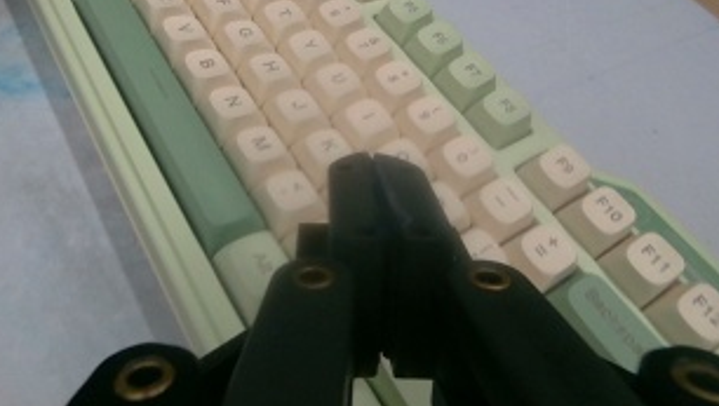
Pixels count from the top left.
> I'd like to know the distance between the surface at (583, 134) and the surface at (442, 317).
a. 20 cm b. 42 cm
a
> I'd like to know the distance between the surface at (457, 102) and the surface at (41, 71).
a. 28 cm b. 16 cm
b
> I'd like to know the distance between the surface at (151, 379) and the surface at (440, 317).
a. 4 cm b. 3 cm
a
> distance camera the surface at (442, 317)
a. 8 cm b. 2 cm c. 4 cm
a
> Of the surface at (583, 134) and the surface at (457, 102), which lies nearer to the camera?
a. the surface at (583, 134) b. the surface at (457, 102)
b
